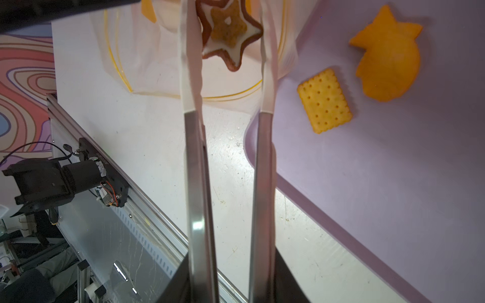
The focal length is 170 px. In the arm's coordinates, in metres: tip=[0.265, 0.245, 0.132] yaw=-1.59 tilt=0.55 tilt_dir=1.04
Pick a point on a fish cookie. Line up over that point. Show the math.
Fish cookie: at (388, 60)
Where the gripper would land: (285, 177)
Error right in the image ≈ 0.075 m
Error up in the image ≈ 0.106 m
Image right, in the arm's axes = (cos(yaw), sin(yaw)) = (cos(-1.59), sin(-1.59)) = (-0.019, -1.000)
Image up, in the arm's axes = (-sin(yaw), cos(yaw)) = (1.000, -0.019)
Move = error right × image right + error up × image up = 0.075 × (-0.019, -1.000) + 0.106 × (1.000, -0.019) = (0.105, -0.077) m
Target = tip + move = (0.265, 0.245) + (0.105, -0.077) = (0.370, 0.168) m
Length of the move = √(0.105² + (-0.077)²) = 0.130 m
Lined up before moving (within 0.02 m)? 0.130 ≥ 0.02, so no
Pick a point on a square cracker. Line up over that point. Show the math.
Square cracker: at (325, 101)
Where the gripper would land: (285, 177)
Error right in the image ≈ 0.034 m
Error up in the image ≈ 0.081 m
Image right, in the arm's axes = (cos(yaw), sin(yaw)) = (cos(-1.59), sin(-1.59)) = (-0.019, -1.000)
Image up, in the arm's axes = (-sin(yaw), cos(yaw)) = (1.000, -0.019)
Move = error right × image right + error up × image up = 0.034 × (-0.019, -1.000) + 0.081 × (1.000, -0.019) = (0.080, -0.036) m
Target = tip + move = (0.265, 0.245) + (0.080, -0.036) = (0.345, 0.209) m
Length of the move = √(0.080² + (-0.036)²) = 0.088 m
Lined up before moving (within 0.02 m)? 0.088 ≥ 0.02, so no
